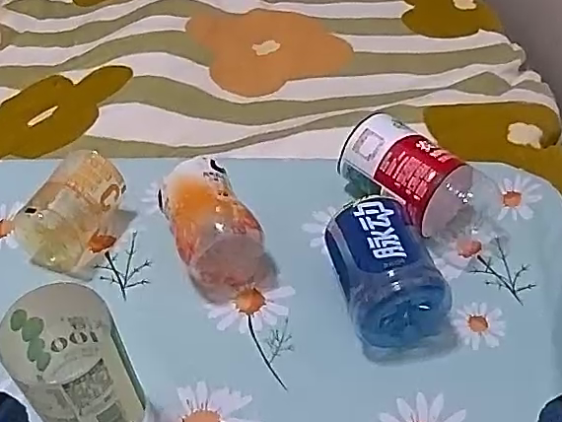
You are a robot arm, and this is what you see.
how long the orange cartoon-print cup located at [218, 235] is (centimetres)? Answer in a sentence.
It comes to about 10.2 cm.
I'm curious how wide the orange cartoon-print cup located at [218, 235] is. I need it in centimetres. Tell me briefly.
Approximately 5.7 cm.
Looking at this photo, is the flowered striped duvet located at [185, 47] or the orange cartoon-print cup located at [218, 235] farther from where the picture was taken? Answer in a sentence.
That would be the flowered striped duvet.
